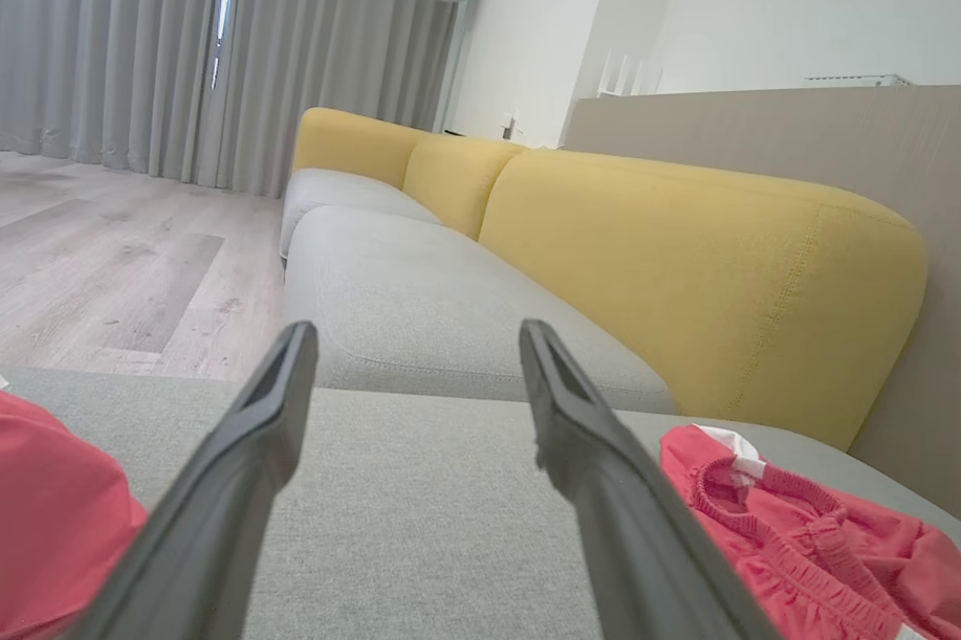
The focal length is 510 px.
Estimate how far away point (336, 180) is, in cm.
230.3
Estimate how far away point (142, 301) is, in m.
1.45
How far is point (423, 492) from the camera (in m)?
0.33
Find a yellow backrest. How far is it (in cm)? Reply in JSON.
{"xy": [746, 274], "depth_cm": 76.2}
